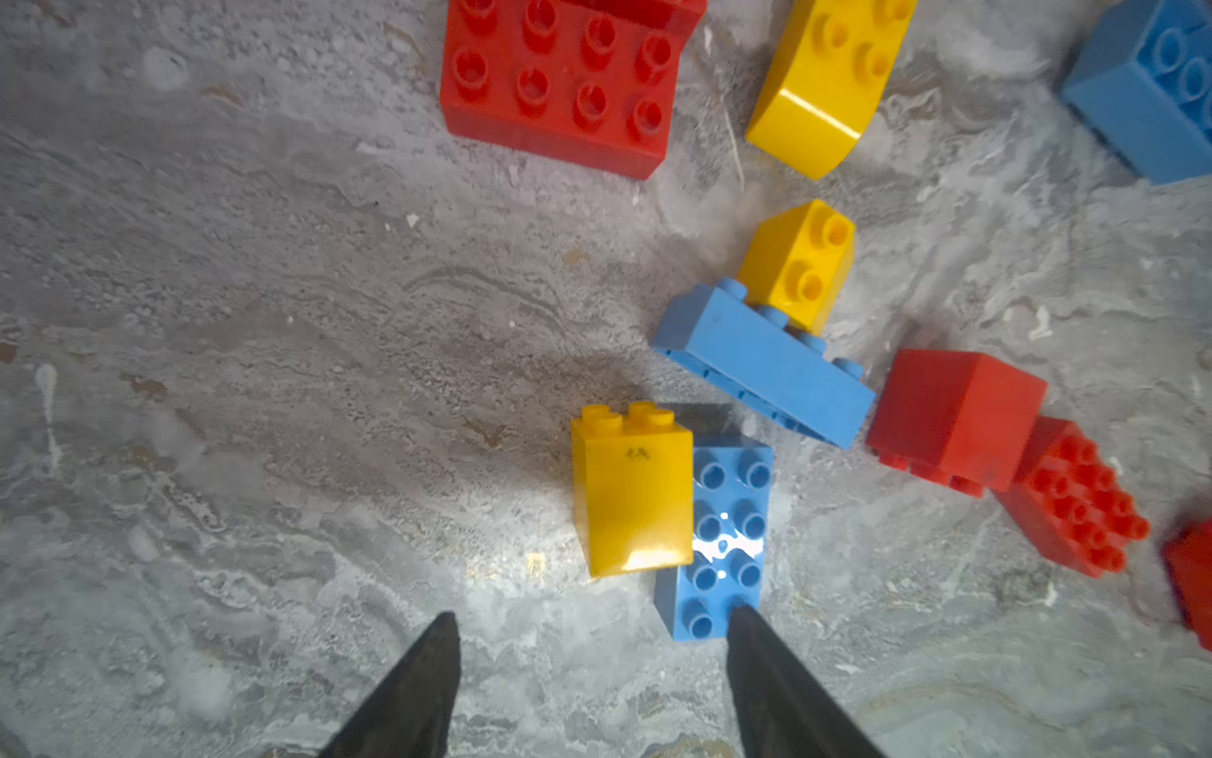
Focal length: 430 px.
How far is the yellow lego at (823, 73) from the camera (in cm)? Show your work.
Real span ≈ 3.6 cm
Opposite edges: (775, 55), (881, 96)
Apparent span = √((881 - 775)² + (96 - 55)²) = 114 px
Distance = focal length × real span / apparent span = 430 × 3.6 / 114 = 13.6 cm
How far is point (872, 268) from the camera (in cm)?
16.4
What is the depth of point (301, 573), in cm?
13.8
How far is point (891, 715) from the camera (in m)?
0.193
